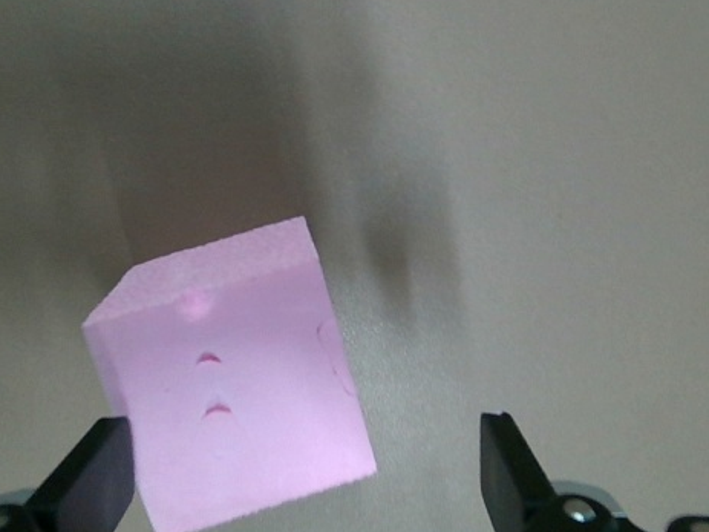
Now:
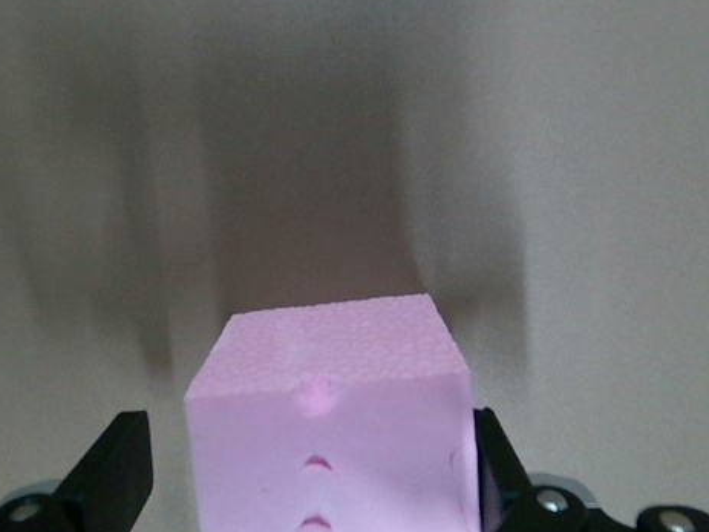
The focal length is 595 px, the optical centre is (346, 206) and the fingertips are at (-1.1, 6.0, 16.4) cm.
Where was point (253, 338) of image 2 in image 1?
[147, 276]
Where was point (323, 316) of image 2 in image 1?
[210, 249]
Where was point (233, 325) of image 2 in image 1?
[132, 272]
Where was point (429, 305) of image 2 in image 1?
[301, 223]
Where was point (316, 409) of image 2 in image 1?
[197, 313]
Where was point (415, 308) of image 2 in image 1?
[289, 228]
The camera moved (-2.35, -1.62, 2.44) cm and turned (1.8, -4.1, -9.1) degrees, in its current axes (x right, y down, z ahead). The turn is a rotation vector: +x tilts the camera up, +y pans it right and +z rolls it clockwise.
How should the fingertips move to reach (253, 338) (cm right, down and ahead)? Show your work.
Same point in image 1: (147, 276)
Lens distortion: small
Without the rotation = (147, 276) rotated by (-1.8, 4.1, 9.1) degrees = (183, 265)
Disparity in y = 265 − 338 = -73 px
Pixels from centre = 265 − 206 = 59 px
Depth = (focal length × move down − pixels from centre × move ahead) ÷ disparity = (595 × (-1.62) − 59 × 2.44) ÷ (-73) = (-963.9 − 143.96) ÷ (-73) = -1107.86 ÷ (-73) = 15.2 cm
Right of the camera = (x − centre x) × depth ÷ focal length = (253 − 346) × 15.2 ÷ 595 = -2.4 cm
Down from the camera = (y − centre y) × depth ÷ focal length = (338 − 206) × 15.2 ÷ 595 = 3.4 cm
From the fingertips = (right, down, depth) − fingertips = (-2.4, 3.4, 15.2) − (-1.1, 6.0, 16.4) = (-1.3, -2.6, -1.2) cm
If I closed now, would that point be between the fingertips? no
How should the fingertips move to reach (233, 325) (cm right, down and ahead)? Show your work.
Same point in image 1: (132, 272)
Lens distortion: small
Without the rotation = (132, 272) rotated by (-1.8, 4.1, 9.1) degrees = (169, 258)
Disparity in y = 258 − 325 = -67 px
Pixels from centre = 258 − 206 = 52 px
Depth = (focal length × move down − pixels from centre × move ahead) ÷ disparity = (595 × (-1.62) − 52 × 2.44) ÷ (-67) = (-963.9 − 126.88) ÷ (-67) = -1090.78 ÷ (-67) = 16.3 cm
Right of the camera = (x − centre x) × depth ÷ focal length = (233 − 346) × 16.3 ÷ 595 = -3.1 cm
Down from the camera = (y − centre y) × depth ÷ focal length = (325 − 206) × 16.3 ÷ 595 = 3.3 cm
From the fingertips = (right, down, depth) − fingertips = (-3.1, 3.3, 16.3) − (-1.1, 6.0, 16.4) = (-2.0, -2.7, -0.1) cm
If I closed now, would that point be between the fingertips? no
